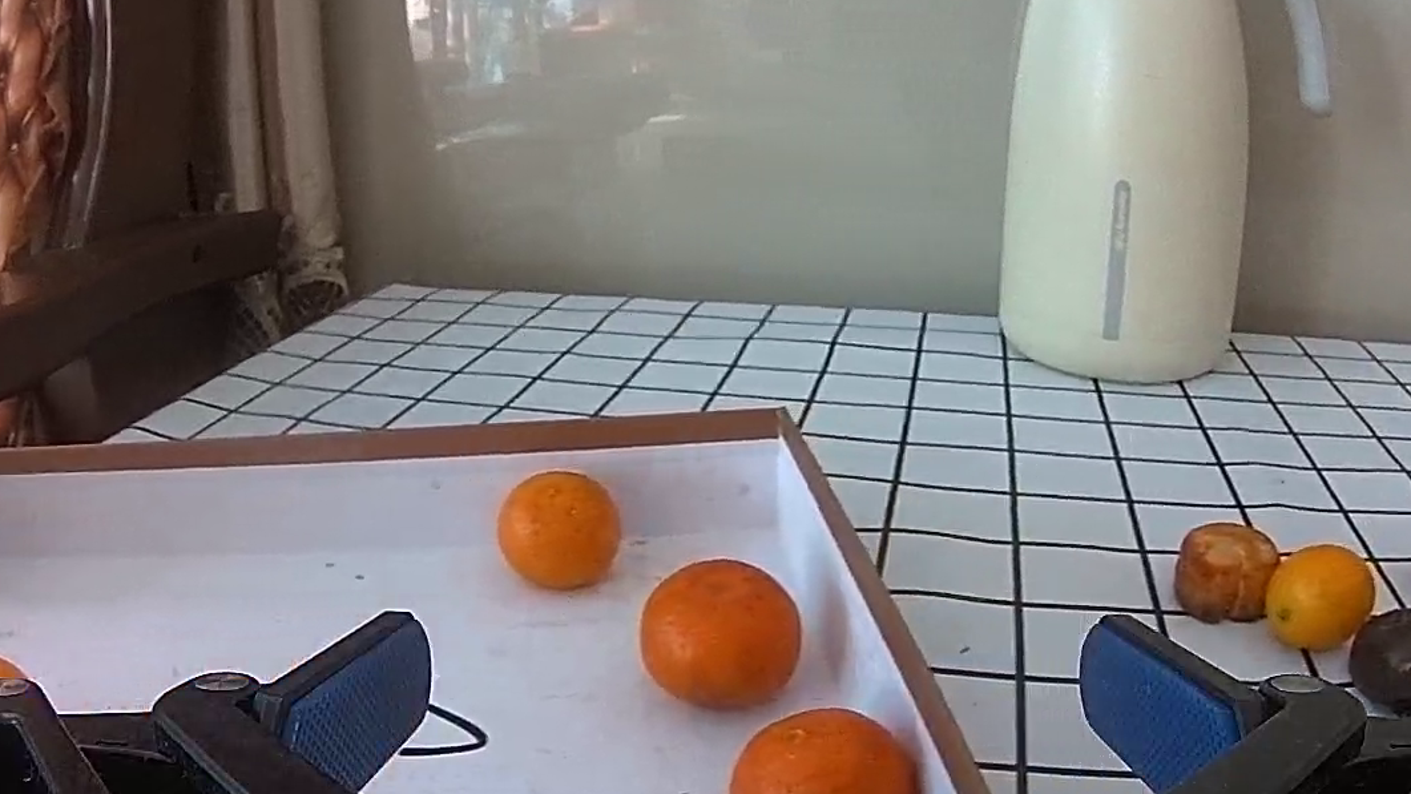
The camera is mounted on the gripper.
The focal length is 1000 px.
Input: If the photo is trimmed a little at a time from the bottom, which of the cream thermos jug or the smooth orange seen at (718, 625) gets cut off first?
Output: The smooth orange
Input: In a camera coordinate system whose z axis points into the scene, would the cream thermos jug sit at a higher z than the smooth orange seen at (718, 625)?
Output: Yes
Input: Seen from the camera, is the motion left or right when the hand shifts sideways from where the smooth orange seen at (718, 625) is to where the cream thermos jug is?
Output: Right
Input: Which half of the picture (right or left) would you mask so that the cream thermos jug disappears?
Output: Right
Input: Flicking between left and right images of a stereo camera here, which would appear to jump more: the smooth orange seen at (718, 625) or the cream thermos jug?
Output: The smooth orange
